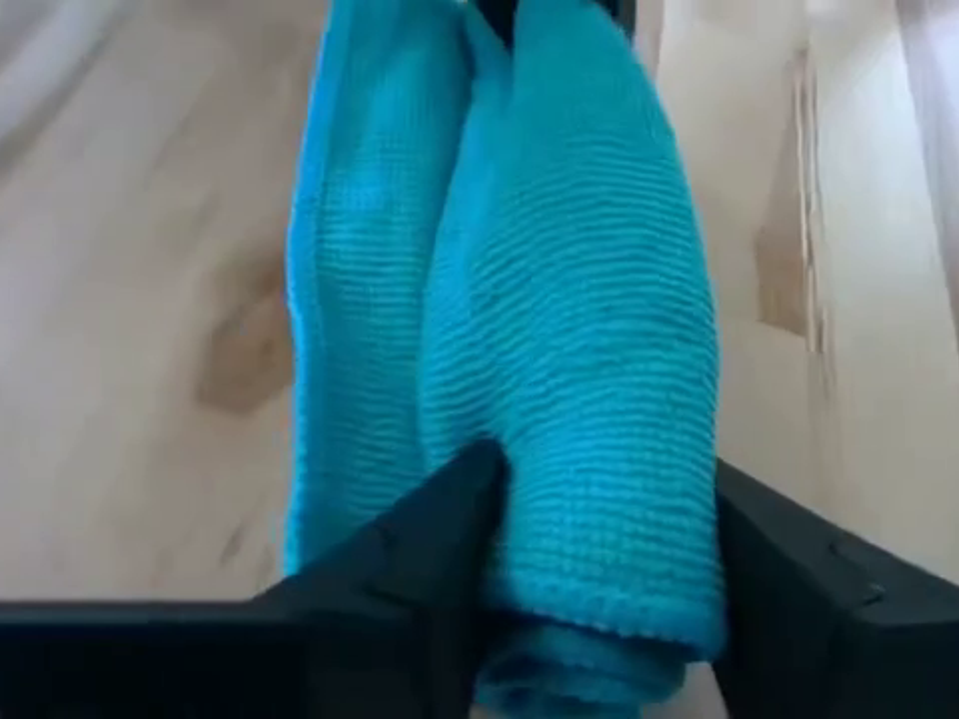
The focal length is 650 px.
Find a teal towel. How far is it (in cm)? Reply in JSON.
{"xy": [498, 278], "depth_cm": 10.3}
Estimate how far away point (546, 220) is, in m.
0.10
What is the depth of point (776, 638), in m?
0.07
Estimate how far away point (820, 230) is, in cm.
16.4
